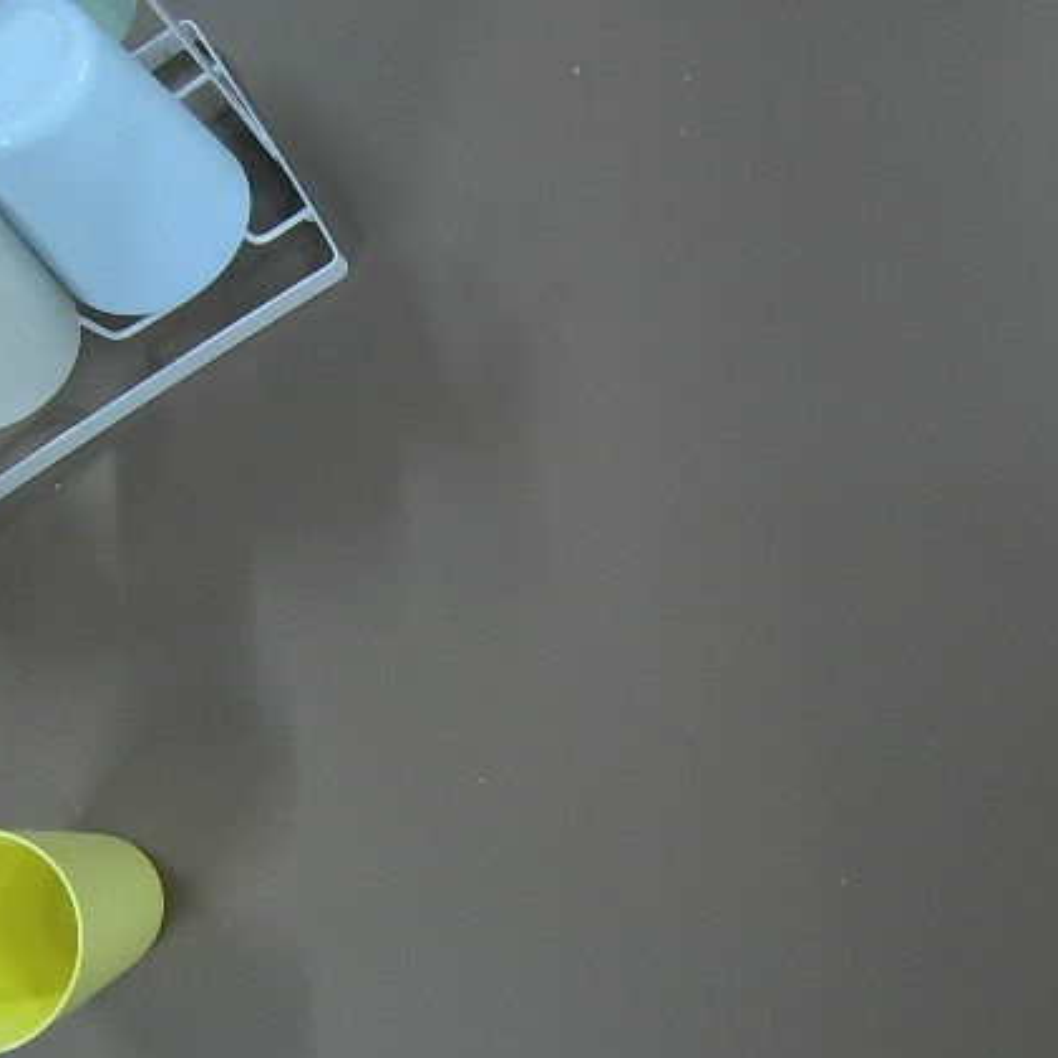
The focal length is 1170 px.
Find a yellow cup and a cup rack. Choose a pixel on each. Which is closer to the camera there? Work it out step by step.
Yellow cup: at (1, 925), depth ≈ 44.0 cm
Cup rack: at (134, 358), depth ≈ 48.7 cm
Depths: 44.0 < 48.7
Answer: yellow cup
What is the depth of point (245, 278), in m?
0.487
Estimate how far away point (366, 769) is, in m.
0.465
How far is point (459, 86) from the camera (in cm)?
48.9
